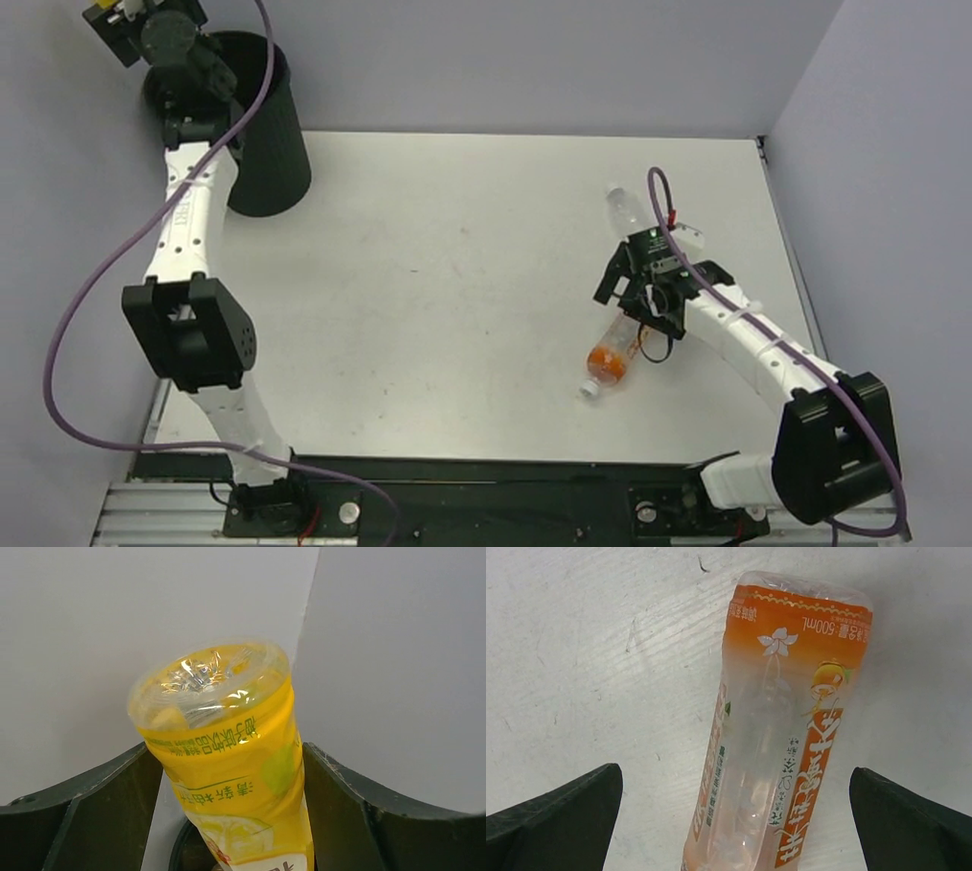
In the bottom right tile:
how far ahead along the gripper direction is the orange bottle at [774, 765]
0.9 cm
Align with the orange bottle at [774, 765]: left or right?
Right
